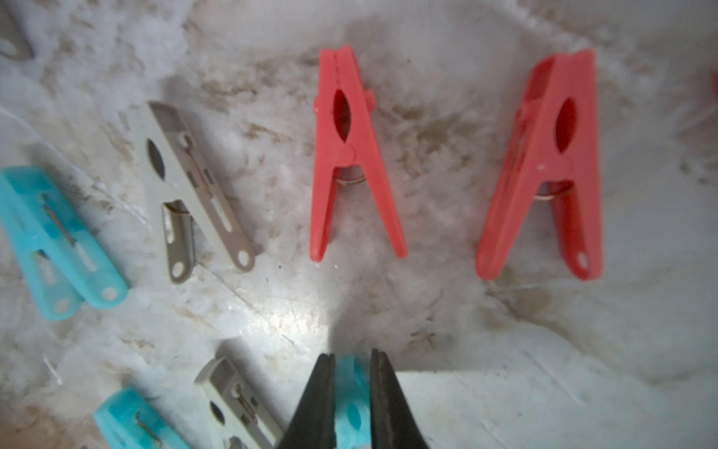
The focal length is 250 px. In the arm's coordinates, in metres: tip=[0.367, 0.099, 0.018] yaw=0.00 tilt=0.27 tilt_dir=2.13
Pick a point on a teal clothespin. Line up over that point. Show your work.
Teal clothespin: at (71, 273)
Spot straight below the gripper: (355, 367)
Error right in the picture ≈ -0.104 m
Error up in the picture ≈ 0.033 m
Picture right, in the arm's axes = (cos(yaw), sin(yaw)) = (cos(0.00), sin(0.00)) = (1.000, 0.000)
Picture up, in the arm's axes = (-sin(yaw), cos(yaw)) = (0.000, 1.000)
Move = error right × picture right + error up × picture up = -0.104 × (1.000, 0.000) + 0.033 × (0.000, 1.000) = (-0.104, 0.033) m
Goal = tip + move = (0.367, 0.099) + (-0.104, 0.033) = (0.263, 0.132) m
Length of the move = √((-0.104)² + 0.033²) = 0.109 m
Lined up to begin with (within 0.02 m)? 0.109 ≥ 0.02, so no
